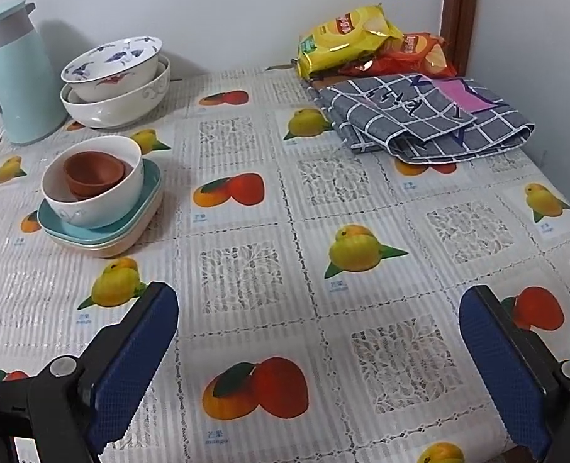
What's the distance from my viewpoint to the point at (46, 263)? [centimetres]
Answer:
Roughly 38.5 centimetres.
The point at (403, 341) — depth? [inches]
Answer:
It's about 12.2 inches away.
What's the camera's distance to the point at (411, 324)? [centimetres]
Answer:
Somewhere near 32.1 centimetres.
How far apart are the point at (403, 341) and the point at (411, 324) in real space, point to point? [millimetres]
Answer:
Just about 19 millimetres.
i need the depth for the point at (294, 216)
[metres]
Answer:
Looks like 0.420 metres.
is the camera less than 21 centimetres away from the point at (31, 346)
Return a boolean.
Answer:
False
